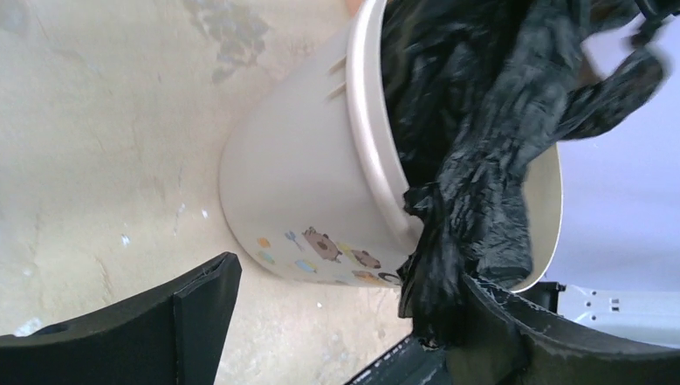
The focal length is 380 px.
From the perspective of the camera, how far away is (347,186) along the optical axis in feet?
0.679

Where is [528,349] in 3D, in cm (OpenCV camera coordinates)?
(3.5, 2.9, 6.7)

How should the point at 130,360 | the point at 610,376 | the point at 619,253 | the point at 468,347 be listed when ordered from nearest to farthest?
1. the point at 610,376
2. the point at 130,360
3. the point at 468,347
4. the point at 619,253

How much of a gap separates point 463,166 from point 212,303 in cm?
10.0

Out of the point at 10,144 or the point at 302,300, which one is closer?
the point at 10,144

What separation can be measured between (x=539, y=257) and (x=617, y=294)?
0.264 metres

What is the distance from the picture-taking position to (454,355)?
0.394 ft

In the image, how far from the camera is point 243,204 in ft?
1.069

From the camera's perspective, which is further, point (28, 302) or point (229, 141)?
point (229, 141)

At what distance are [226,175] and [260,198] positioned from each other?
7.5cm

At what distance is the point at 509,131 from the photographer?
14.6 centimetres

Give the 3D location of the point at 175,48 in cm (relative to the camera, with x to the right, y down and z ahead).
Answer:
(-16.4, -14.4, 38.2)

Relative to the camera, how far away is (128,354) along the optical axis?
8.1 cm

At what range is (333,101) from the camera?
8.37 inches

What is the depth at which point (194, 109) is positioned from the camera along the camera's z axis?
38.2 cm

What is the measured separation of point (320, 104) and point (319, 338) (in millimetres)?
294

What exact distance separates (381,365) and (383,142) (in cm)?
37.6

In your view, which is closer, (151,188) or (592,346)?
(592,346)

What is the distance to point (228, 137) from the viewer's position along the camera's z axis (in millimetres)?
399

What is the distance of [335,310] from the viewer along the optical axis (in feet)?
1.454

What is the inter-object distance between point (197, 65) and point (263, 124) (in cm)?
15.9

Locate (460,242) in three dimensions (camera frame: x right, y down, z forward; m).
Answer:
(0.041, 0.017, 0.125)

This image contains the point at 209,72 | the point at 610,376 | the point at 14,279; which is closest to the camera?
the point at 610,376
